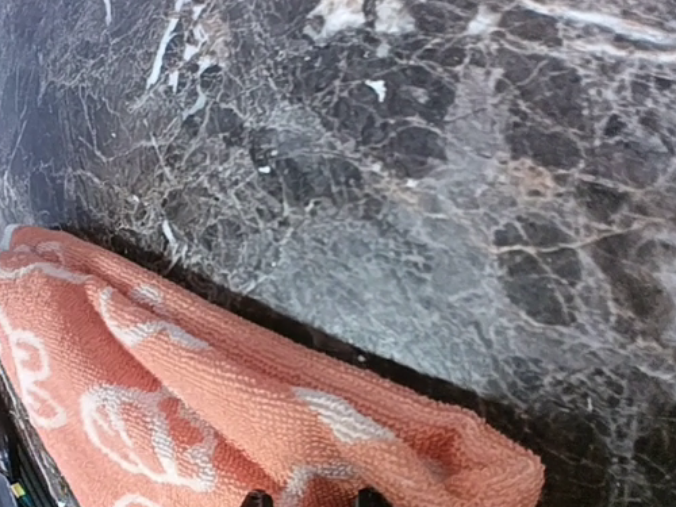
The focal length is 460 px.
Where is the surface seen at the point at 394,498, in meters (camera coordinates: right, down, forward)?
(0.011, 0.045, 0.076)

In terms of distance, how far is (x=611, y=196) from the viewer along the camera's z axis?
0.07 meters

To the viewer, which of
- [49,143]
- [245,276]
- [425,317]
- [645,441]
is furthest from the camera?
[49,143]

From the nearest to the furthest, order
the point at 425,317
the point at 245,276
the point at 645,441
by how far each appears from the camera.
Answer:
1. the point at 645,441
2. the point at 425,317
3. the point at 245,276

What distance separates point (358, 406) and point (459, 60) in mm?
70

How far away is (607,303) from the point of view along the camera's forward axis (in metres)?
0.07

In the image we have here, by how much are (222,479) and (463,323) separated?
70mm

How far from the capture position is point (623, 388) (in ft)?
0.21

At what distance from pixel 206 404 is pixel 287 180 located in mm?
57

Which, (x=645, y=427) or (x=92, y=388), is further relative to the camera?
(x=92, y=388)

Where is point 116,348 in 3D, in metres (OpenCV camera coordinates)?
(-0.067, 0.028, 0.127)

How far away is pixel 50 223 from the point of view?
20.7 centimetres

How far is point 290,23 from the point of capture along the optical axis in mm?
104

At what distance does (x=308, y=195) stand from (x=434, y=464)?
0.06 m

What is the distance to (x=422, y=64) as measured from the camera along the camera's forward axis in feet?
0.28

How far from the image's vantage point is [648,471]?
62mm

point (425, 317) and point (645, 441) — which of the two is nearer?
point (645, 441)

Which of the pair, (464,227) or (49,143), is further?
(49,143)

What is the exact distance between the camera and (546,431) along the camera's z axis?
0.07 m

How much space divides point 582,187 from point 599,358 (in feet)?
0.09

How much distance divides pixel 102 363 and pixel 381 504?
9.4 centimetres

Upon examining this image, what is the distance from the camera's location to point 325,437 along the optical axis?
86mm

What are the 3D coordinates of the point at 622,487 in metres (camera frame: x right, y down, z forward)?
(0.051, 0.040, 0.064)
